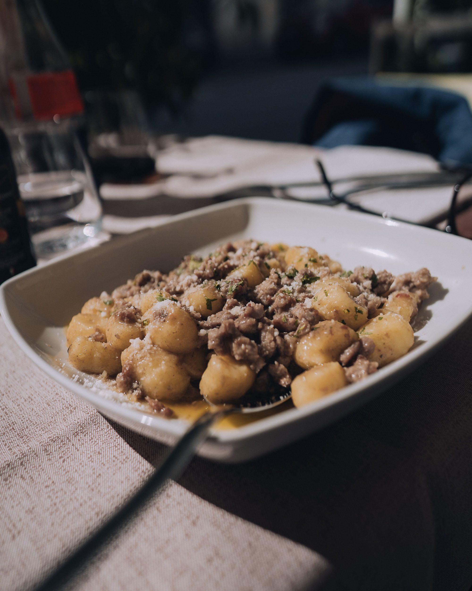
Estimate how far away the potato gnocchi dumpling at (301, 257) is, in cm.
31.7
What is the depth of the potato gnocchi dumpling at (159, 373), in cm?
23.5
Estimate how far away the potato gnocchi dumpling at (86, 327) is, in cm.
27.9
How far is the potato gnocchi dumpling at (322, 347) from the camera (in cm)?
23.4
